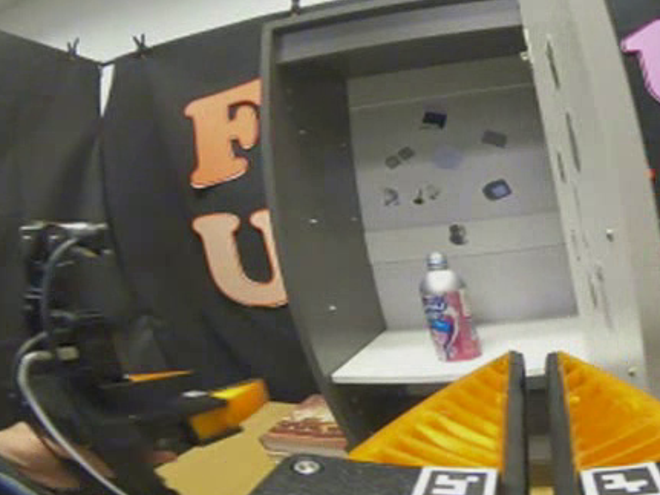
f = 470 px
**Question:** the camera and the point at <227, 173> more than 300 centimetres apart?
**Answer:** nope

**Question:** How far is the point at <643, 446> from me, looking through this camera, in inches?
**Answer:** 3.0 inches

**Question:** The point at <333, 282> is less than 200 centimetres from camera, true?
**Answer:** yep

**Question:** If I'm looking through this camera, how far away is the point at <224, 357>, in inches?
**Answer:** 52.2 inches

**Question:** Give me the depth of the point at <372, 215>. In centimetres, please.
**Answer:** 100.5 centimetres

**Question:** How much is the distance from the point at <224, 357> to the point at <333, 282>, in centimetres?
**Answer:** 70.1 centimetres

